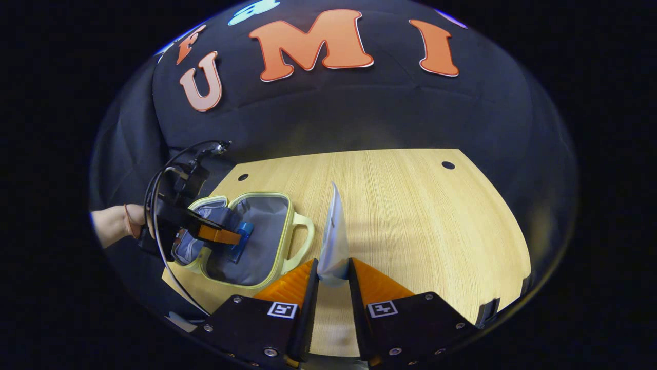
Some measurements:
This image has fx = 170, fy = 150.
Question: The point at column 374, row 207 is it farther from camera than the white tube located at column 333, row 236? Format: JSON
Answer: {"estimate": true}

